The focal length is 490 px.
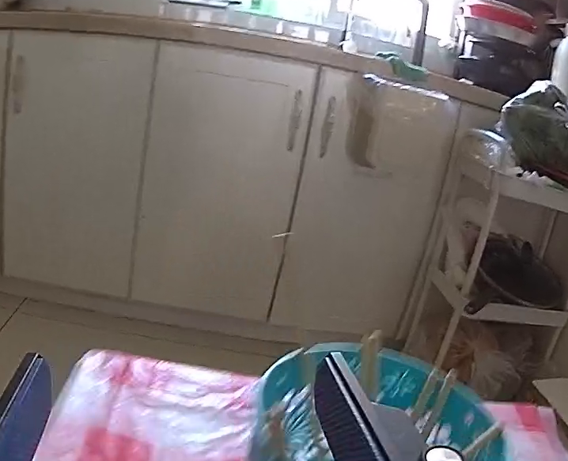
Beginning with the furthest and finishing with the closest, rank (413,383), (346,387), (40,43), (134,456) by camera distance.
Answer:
1. (40,43)
2. (134,456)
3. (413,383)
4. (346,387)

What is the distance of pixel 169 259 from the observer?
1212 mm

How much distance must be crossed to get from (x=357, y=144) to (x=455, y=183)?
11.12 inches

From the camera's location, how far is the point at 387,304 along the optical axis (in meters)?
1.309

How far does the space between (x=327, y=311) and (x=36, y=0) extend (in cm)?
139.0

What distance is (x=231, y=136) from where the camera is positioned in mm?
1120

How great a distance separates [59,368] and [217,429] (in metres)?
0.790

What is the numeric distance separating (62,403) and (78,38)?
0.925m

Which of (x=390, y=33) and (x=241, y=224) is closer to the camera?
(x=241, y=224)

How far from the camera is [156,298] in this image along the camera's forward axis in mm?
1249

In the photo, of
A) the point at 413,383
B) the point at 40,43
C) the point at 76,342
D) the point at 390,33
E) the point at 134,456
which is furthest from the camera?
the point at 390,33

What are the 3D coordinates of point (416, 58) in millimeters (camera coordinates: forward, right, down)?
(1531, 464, -568)

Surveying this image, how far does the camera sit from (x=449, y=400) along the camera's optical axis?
25.1 centimetres

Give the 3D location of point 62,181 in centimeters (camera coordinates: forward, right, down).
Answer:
(111.3, -54.2, -12.5)

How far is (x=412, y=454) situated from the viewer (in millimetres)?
83

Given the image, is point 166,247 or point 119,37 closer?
point 119,37

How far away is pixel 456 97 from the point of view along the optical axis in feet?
3.732

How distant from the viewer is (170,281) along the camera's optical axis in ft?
4.050

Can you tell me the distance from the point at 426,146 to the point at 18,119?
38.06 inches

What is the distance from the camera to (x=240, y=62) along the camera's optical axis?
1066 mm

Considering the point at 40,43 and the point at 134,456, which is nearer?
the point at 134,456

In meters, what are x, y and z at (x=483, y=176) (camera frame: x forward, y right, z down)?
(1.009, 0.445, -0.116)

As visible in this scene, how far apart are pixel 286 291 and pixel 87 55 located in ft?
2.531
